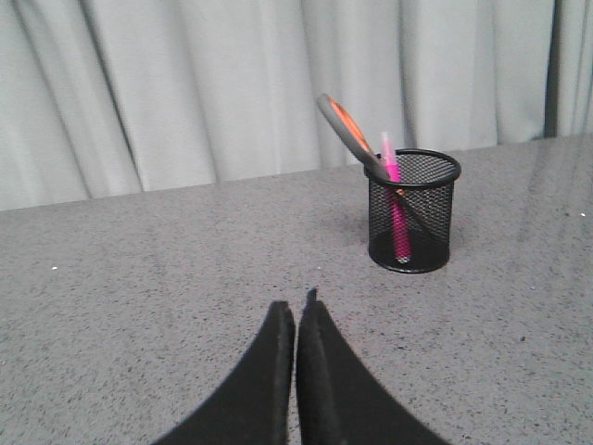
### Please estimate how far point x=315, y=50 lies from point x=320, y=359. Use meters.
0.591

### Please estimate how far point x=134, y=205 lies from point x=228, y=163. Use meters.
0.145

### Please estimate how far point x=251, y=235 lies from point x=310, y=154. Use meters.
0.195

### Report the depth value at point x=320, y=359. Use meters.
0.084

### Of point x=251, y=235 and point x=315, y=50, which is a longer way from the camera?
point x=315, y=50

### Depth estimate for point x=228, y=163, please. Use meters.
0.674

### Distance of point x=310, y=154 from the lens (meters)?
0.668

